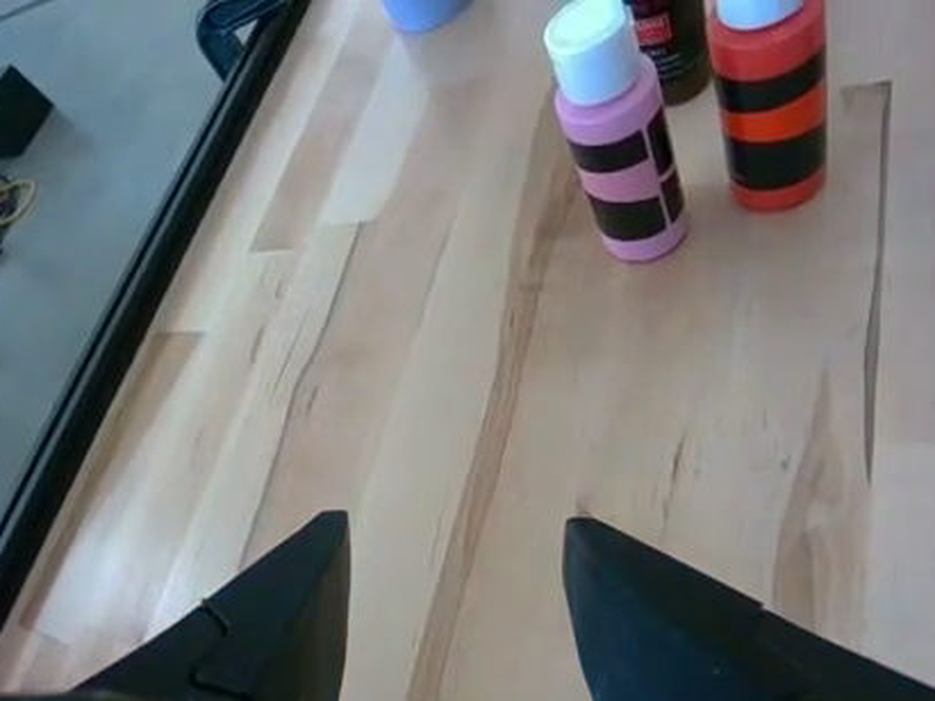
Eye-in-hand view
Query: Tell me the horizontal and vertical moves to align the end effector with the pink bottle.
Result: 58 millimeters to the right / 73 millimeters up.
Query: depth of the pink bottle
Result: 232 millimeters.
